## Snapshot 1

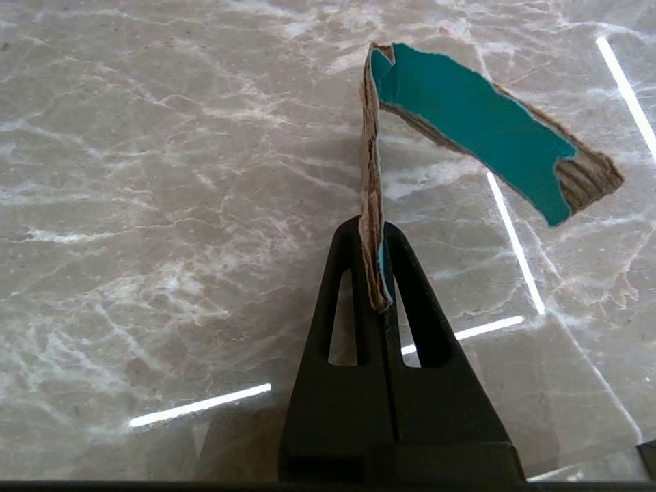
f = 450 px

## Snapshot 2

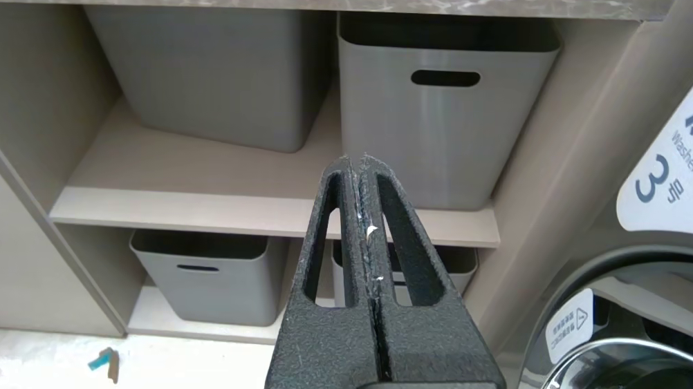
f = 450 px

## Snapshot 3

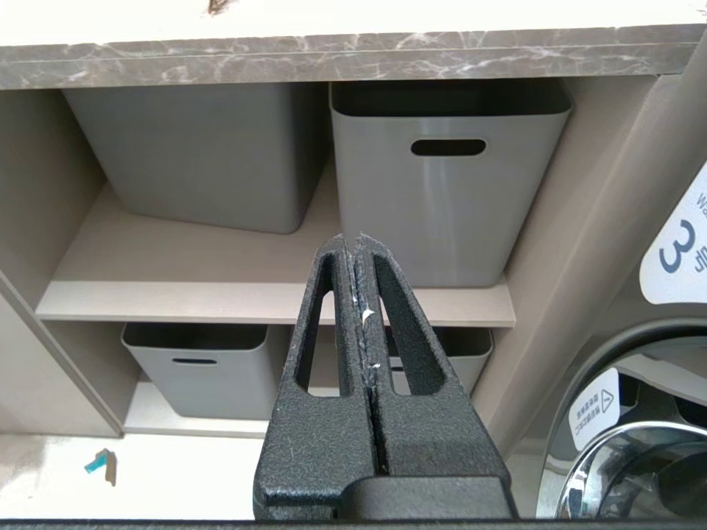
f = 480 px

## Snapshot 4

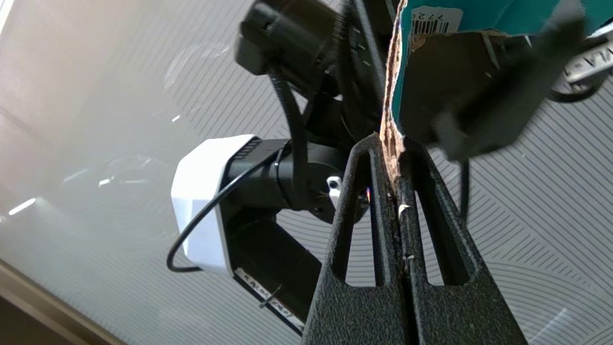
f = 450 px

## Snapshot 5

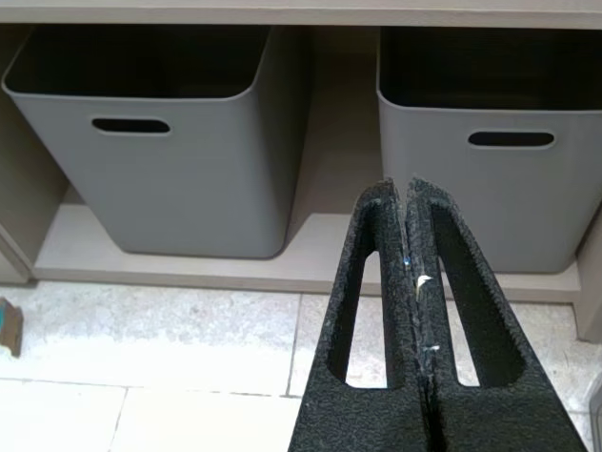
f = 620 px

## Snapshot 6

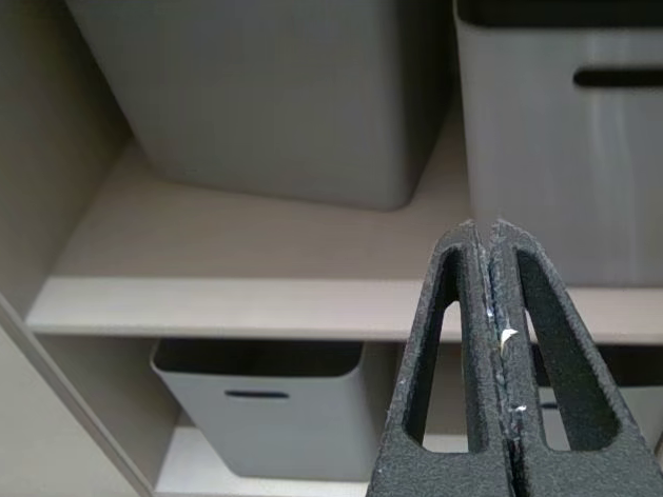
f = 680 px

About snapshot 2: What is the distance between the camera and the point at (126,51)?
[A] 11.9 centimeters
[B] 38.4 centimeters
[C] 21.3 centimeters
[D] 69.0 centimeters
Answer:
D
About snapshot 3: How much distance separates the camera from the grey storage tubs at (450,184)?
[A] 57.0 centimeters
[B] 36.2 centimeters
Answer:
A
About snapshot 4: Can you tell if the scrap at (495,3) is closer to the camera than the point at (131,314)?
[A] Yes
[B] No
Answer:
A
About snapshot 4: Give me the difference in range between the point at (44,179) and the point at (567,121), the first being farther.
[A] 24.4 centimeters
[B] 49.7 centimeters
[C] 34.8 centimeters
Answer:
C
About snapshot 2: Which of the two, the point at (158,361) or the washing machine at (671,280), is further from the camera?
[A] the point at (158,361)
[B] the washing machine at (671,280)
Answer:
A
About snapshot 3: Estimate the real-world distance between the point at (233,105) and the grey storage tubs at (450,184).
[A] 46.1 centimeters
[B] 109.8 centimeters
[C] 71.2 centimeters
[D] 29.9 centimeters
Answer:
D
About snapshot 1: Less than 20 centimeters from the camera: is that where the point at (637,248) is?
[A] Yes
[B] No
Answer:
A
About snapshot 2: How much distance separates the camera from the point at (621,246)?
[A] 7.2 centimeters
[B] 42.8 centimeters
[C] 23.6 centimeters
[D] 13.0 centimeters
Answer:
B
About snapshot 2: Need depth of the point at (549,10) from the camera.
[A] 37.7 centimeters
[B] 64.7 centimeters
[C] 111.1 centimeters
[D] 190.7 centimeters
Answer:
A
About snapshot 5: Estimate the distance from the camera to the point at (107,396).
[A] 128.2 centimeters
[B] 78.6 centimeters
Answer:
B
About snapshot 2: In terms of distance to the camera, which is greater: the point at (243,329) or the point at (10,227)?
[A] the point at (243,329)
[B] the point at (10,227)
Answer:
A
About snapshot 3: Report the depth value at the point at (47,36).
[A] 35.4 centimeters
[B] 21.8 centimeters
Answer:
A
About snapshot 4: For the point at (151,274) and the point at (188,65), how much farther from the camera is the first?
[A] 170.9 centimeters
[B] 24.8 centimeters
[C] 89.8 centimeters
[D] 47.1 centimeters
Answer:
B
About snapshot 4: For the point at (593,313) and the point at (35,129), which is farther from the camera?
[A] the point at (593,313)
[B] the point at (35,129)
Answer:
B
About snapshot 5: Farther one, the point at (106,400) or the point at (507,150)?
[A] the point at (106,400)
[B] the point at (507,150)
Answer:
A
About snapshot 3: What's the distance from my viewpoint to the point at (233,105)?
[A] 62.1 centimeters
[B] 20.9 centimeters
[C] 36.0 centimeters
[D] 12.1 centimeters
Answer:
A
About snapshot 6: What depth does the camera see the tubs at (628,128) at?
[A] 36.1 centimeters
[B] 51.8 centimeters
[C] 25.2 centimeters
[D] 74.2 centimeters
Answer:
B
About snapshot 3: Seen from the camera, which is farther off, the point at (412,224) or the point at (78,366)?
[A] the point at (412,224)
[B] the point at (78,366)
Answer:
B
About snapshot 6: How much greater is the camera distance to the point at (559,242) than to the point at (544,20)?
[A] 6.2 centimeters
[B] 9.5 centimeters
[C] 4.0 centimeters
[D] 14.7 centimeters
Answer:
D
